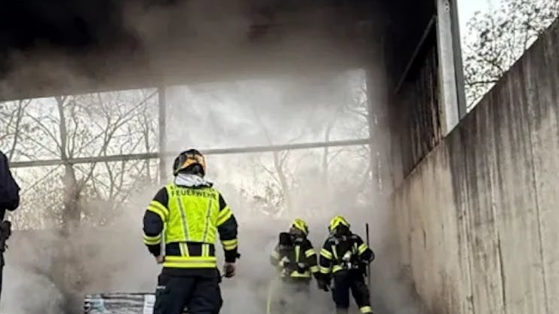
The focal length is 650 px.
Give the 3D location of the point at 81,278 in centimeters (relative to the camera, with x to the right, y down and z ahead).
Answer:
(-337, 207, 1054)

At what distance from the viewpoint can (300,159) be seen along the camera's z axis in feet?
38.9

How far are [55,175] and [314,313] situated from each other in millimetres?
5537

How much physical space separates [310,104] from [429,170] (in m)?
5.06

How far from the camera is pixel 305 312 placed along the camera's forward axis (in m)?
10.4

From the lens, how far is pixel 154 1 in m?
10.2

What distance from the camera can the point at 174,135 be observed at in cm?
1220

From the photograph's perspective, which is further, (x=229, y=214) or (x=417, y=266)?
(x=417, y=266)

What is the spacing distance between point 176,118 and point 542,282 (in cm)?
907

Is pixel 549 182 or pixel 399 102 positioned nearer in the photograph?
pixel 549 182

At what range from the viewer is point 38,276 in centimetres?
999

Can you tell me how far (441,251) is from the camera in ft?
22.6

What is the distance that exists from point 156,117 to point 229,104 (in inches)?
56.5

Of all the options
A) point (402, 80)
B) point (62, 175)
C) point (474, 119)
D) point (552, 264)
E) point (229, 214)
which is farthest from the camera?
point (62, 175)

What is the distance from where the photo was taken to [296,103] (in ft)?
40.7

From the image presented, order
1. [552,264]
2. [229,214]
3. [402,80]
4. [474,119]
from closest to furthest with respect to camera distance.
[552,264] < [229,214] < [474,119] < [402,80]

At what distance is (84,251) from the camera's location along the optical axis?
35.2 feet

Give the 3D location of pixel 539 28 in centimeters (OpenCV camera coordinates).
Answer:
(467, -232, 1333)

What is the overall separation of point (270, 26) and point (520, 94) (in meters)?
6.91

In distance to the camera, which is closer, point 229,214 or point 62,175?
point 229,214

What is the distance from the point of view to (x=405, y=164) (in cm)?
1013

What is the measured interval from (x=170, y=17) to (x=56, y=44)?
7.62 feet

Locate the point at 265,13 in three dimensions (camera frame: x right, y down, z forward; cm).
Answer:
(-27, -226, 1065)
